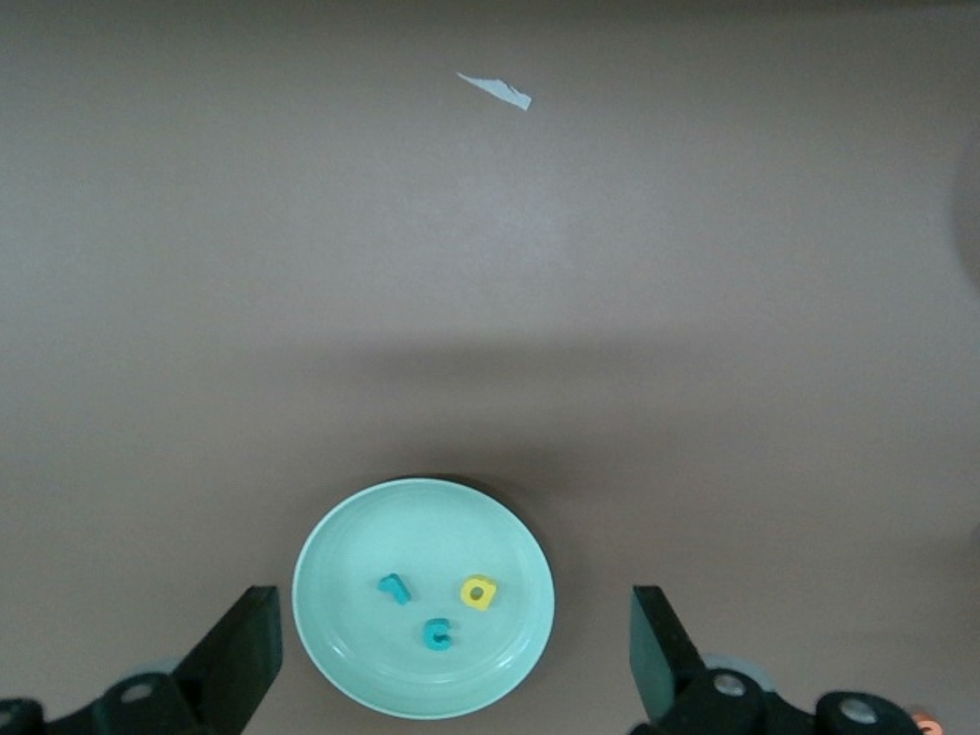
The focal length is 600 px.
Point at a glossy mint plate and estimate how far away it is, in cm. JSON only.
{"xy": [406, 642], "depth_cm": 47.4}
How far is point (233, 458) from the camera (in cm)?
45.7
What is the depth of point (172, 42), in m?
0.410
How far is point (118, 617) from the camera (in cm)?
47.9
